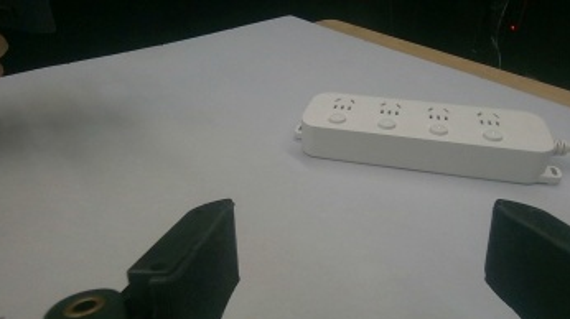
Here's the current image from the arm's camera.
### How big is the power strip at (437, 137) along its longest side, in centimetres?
19.6

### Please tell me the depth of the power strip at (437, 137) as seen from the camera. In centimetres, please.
28.1

